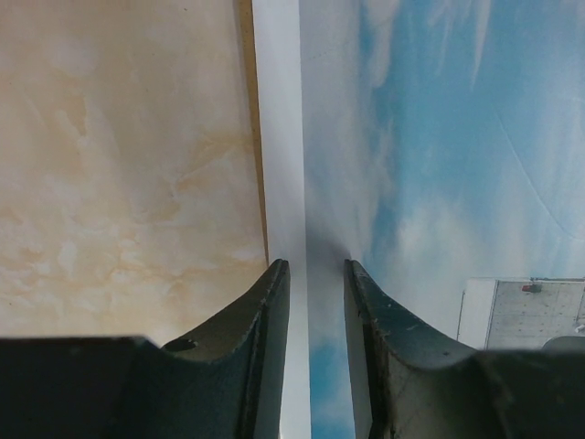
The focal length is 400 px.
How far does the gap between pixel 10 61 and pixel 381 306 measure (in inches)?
5.90

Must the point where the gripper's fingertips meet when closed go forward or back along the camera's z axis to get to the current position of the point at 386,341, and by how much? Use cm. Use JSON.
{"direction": "back", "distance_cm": 7.3}

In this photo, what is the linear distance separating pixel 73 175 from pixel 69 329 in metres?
0.07

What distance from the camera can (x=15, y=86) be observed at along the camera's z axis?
0.478 feet

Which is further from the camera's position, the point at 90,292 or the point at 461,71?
the point at 90,292

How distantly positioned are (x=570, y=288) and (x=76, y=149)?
195 mm

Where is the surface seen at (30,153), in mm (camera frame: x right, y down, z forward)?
(-99, -25, 154)

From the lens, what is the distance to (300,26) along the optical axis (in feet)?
0.41

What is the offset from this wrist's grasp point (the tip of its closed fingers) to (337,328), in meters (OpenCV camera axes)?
(0.010, 0.026, 0.013)

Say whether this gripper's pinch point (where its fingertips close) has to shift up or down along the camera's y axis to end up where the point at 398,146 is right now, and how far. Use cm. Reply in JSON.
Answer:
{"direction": "up", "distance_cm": 4.4}

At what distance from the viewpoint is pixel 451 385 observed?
4.1cm

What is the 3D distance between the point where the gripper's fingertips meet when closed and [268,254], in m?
0.02

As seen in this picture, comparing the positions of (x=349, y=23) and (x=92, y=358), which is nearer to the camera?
(x=92, y=358)

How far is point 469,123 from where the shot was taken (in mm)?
127

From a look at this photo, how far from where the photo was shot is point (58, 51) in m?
0.14

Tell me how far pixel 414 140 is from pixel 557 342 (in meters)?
0.10

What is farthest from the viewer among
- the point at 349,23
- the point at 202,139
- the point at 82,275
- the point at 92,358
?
the point at 82,275

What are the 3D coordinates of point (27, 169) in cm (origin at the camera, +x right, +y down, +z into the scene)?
(-10.1, -1.9, 15.7)

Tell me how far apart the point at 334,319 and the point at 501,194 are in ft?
0.26

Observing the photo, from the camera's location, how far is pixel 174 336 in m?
0.18

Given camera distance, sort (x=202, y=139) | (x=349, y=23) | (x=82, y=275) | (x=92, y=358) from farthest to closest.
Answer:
1. (x=82, y=275)
2. (x=202, y=139)
3. (x=349, y=23)
4. (x=92, y=358)

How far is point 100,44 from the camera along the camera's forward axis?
0.14 m

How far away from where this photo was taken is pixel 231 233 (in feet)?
0.51

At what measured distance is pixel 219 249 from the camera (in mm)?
158

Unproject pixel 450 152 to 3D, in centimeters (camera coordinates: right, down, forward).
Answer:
(5.4, -2.3, 13.2)

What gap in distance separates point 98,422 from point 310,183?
117 mm
